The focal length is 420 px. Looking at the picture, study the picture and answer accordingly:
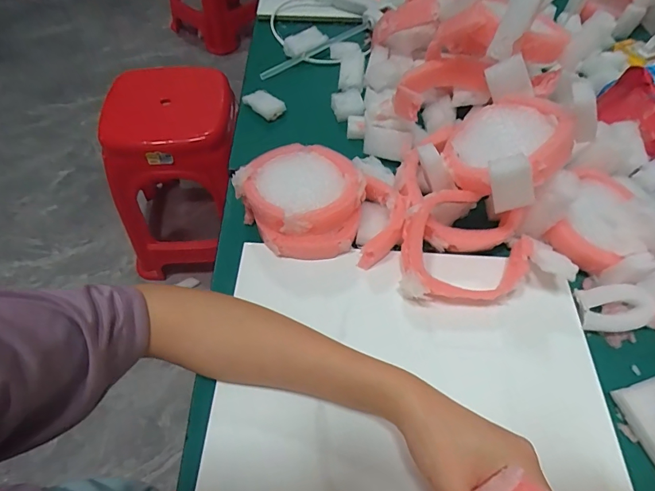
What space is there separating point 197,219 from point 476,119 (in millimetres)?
1167

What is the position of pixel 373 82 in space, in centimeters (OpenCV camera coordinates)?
(5.4, -19.3, 49.4)

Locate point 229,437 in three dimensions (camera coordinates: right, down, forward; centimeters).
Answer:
(-7.2, 14.1, 30.3)

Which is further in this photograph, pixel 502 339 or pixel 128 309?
pixel 502 339

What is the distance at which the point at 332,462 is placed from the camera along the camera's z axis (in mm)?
292

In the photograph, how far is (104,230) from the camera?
1.227m

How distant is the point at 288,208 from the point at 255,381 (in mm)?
143

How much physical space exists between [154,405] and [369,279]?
34.02 inches

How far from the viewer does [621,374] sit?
34.2 cm

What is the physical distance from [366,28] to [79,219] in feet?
3.718

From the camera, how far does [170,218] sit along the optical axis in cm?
139.8

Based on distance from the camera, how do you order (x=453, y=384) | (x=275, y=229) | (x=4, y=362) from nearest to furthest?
(x=4, y=362) → (x=453, y=384) → (x=275, y=229)

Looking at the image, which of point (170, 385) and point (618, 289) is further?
point (170, 385)

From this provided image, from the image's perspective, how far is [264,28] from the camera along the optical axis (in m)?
0.631

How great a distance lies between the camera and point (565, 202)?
0.355 m

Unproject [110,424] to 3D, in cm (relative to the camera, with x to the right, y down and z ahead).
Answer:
(-51.6, 42.5, 97.6)

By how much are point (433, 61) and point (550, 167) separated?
0.189 metres

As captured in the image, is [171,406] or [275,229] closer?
[275,229]

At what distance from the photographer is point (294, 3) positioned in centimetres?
63.8

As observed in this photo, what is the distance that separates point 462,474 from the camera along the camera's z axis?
0.774ft

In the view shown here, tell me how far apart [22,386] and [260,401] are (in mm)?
152

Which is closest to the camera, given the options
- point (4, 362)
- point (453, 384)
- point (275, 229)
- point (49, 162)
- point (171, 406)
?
point (4, 362)

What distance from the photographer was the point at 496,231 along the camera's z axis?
37.6 cm
